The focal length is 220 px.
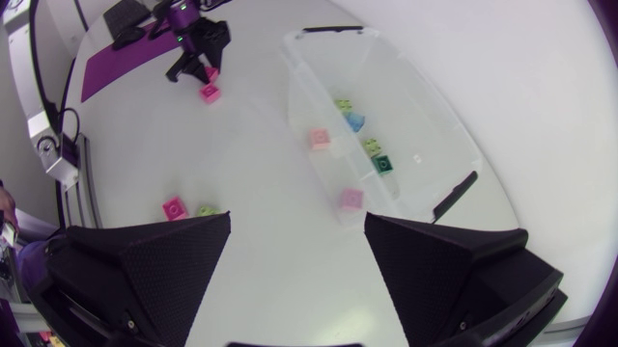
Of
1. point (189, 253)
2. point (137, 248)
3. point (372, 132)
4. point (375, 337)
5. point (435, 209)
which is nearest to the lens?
point (137, 248)

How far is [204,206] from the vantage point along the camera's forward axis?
30.4 cm

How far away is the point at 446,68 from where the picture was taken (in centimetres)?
48.8

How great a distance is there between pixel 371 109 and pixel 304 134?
139 mm

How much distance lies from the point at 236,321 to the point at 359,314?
19.4cm

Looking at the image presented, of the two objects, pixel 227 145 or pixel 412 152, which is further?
pixel 227 145

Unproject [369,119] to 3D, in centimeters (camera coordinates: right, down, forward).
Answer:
(13.3, -8.4, 40.5)

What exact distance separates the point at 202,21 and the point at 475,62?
63.9 cm

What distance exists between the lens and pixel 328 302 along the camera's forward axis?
289 millimetres

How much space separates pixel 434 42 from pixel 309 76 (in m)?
0.51

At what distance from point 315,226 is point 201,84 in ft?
1.21

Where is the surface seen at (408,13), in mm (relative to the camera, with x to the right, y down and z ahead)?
(324, -445, 486)

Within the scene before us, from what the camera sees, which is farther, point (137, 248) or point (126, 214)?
point (126, 214)

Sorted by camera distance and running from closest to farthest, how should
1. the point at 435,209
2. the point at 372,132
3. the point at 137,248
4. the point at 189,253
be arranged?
1. the point at 137,248
2. the point at 189,253
3. the point at 435,209
4. the point at 372,132

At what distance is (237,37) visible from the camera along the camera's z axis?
504 millimetres

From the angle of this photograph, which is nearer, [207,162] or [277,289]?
[277,289]

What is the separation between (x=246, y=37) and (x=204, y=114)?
0.27 metres

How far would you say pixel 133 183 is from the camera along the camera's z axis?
1.019 ft

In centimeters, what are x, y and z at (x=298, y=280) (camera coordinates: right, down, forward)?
(-0.2, 17.9, 29.8)

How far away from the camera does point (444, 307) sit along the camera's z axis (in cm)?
4.1

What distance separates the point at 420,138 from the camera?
12.20 inches

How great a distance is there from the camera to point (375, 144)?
1.283 feet

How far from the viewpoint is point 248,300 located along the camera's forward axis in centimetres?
27.3
